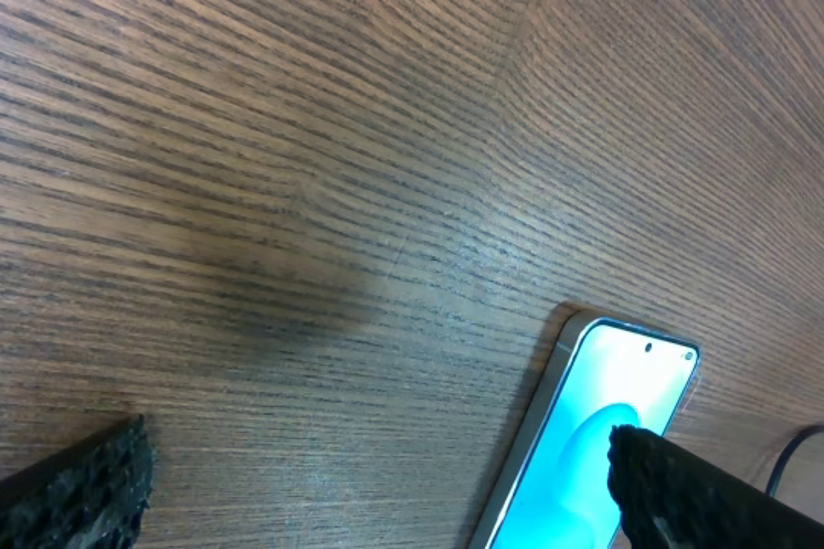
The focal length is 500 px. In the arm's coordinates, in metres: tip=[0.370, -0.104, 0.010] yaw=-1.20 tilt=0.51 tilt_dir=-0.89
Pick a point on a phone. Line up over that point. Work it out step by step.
Phone: pixel (623, 366)
Going straight down, the gripper lands at: (335, 390)
Error right in the picture: about 0.094 m
Error up in the picture: about -0.013 m, ignoring height (the point only appears above the landing spot because of the viewpoint)
Picture right, in the arm's axes = (cos(yaw), sin(yaw)) = (cos(-1.20), sin(-1.20)) = (0.362, -0.932)
Picture up, in the arm's axes = (-sin(yaw), cos(yaw)) = (0.932, 0.362)
Move = error right * picture right + error up * picture up = 0.094 * (0.362, -0.932) + (-0.013) * (0.932, 0.362) = (0.022, -0.092) m
New position = tip + move = (0.370, -0.104) + (0.022, -0.092) = (0.392, -0.196) m
Length of the move = sqrt(0.022^2 + (-0.092)^2) = 0.095 m
Lined up already (within 0.02 m)? 0.095 >= 0.02, so no
